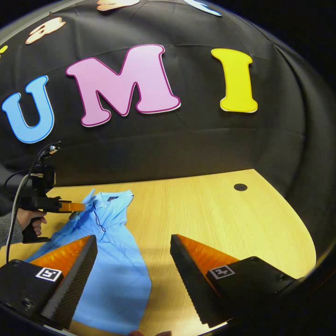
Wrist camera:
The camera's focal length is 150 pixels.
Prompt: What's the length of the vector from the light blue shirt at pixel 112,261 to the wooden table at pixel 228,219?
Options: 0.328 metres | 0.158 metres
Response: 0.328 metres

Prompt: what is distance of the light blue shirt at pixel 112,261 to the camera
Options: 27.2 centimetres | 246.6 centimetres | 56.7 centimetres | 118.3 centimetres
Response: 27.2 centimetres

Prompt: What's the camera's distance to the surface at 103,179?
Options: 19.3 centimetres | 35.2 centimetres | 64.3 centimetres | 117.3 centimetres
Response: 64.3 centimetres

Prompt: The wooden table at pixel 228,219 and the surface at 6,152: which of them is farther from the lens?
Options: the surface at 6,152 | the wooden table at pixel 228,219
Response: the surface at 6,152

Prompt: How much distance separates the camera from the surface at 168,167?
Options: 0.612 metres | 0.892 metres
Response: 0.612 metres

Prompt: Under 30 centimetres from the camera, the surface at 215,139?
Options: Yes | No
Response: No

